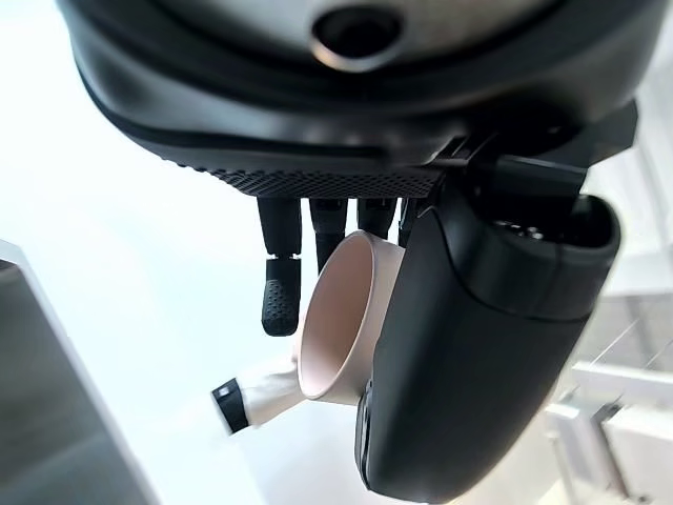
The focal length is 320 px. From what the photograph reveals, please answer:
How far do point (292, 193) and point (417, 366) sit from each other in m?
0.060

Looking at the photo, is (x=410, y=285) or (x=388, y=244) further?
(x=388, y=244)

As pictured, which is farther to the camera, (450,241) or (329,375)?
(329,375)

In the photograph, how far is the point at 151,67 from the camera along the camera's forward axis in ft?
0.140

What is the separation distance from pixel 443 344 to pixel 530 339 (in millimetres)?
16

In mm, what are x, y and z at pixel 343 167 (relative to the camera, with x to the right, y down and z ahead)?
(-2, -19, 61)

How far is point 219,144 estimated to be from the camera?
55mm

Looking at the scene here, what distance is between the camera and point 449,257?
0.200 feet

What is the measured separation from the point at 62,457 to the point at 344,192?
38.2 cm

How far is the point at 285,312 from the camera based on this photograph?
0.154 meters

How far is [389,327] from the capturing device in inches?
3.32

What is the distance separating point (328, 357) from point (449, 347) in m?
0.112

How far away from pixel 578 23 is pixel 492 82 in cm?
1.0

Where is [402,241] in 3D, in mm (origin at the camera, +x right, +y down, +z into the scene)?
(23, -11, 147)

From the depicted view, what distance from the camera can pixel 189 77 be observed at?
0.043 meters

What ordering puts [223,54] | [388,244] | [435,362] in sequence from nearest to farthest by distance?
[223,54] < [435,362] < [388,244]

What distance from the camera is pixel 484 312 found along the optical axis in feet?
0.199

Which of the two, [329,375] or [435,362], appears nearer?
[435,362]

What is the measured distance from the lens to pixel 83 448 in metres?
0.302

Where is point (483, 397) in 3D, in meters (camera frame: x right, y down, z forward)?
(0.029, 0.029, 0.070)

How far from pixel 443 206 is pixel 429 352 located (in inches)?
1.23

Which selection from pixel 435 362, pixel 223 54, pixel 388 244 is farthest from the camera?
pixel 388 244

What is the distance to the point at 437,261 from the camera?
64 millimetres
